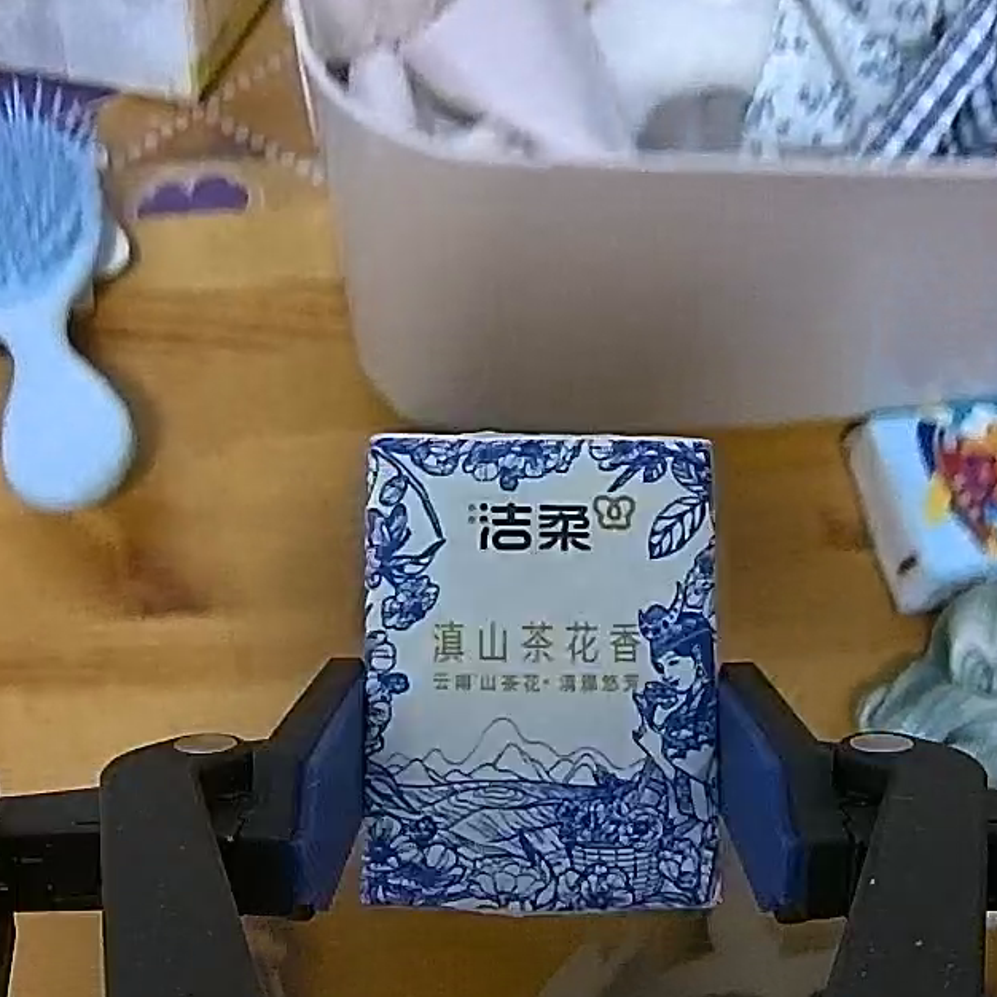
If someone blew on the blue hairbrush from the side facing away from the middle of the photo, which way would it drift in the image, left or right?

right

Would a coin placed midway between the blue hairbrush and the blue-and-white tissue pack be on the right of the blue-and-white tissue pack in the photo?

no

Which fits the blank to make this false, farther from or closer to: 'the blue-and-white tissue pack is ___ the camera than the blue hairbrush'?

farther from

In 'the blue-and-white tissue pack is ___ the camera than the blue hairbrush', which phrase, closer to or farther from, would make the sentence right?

closer to

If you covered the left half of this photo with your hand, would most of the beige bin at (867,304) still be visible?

yes

